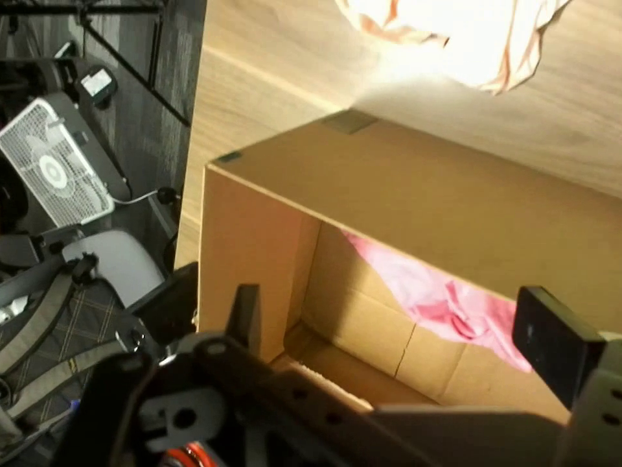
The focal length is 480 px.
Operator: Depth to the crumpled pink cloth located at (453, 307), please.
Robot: 546 millimeters.
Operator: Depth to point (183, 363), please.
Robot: 115 millimeters.
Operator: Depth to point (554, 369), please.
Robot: 138 millimeters.
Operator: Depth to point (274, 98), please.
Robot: 648 millimeters.
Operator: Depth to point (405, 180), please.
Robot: 427 millimeters.
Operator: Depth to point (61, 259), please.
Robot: 1414 millimeters.
